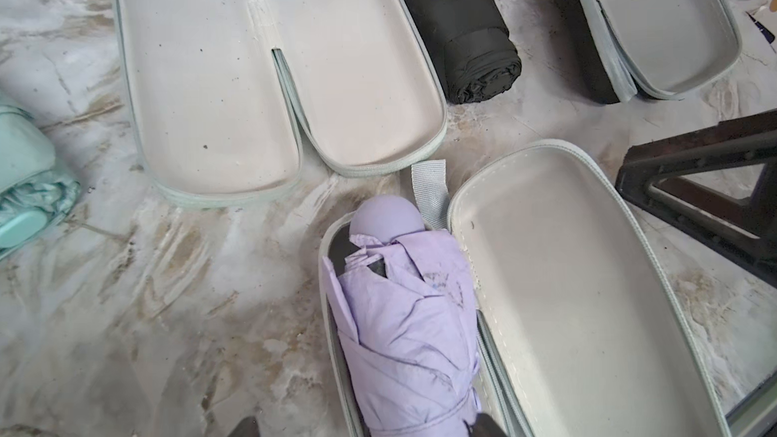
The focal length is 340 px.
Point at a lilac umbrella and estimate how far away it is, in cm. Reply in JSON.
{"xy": [399, 297], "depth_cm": 14.9}
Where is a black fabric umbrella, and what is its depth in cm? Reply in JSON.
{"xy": [456, 15], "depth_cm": 23.9}
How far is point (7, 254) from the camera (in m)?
0.166
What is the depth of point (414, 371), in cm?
14.4
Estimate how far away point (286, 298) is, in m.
0.194
